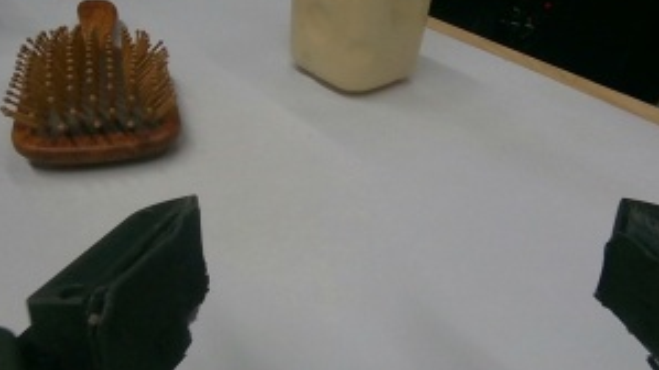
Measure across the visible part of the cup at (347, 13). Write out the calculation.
Actual size ≈ 10.1 cm
Endpoints: (292, 13), (428, 13)
Size in the image = 428 − 292 = 136 px
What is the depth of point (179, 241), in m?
0.081
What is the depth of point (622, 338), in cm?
20.9
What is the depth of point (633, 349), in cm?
20.4
